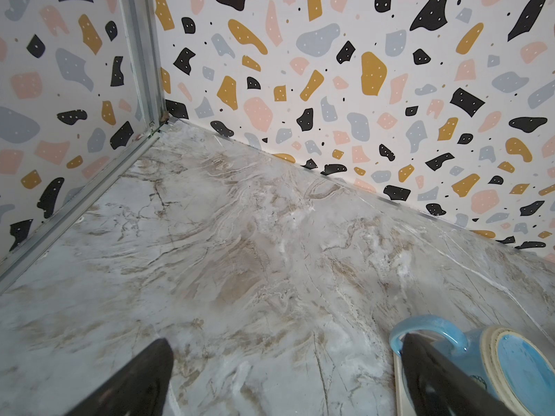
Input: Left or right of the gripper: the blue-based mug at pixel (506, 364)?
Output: Right
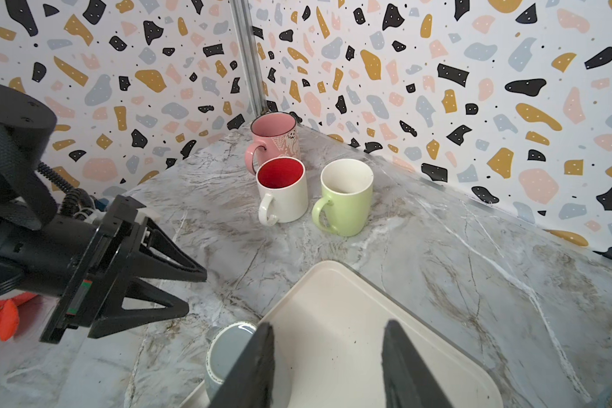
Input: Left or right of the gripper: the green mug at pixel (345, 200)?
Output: Right
